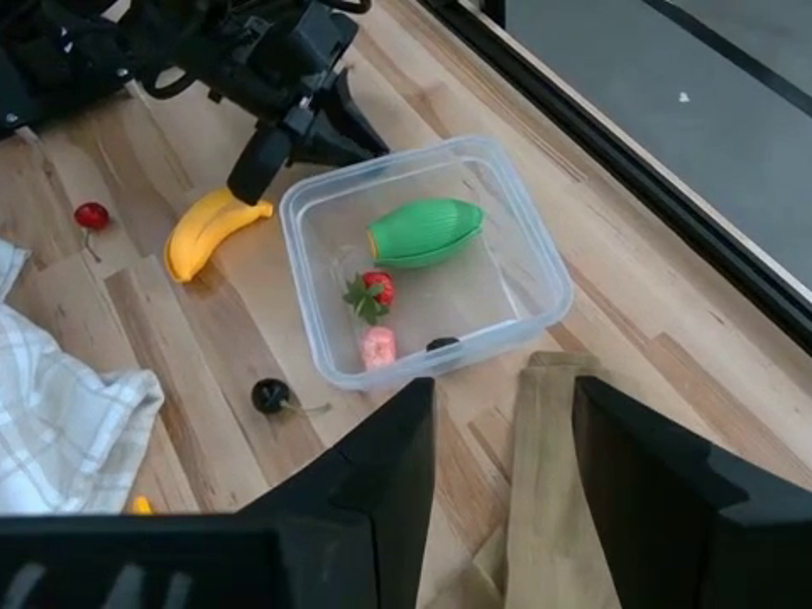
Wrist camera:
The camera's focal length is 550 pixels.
forward gap from the jaw tips along the tool axis to the banana at 217,213 - 0.344 meters
the strawberry at 371,293 separation from fingertips - 0.296 meters
the banana at 217,213 left-right offset from the gripper axis - Left: 0.207 meters
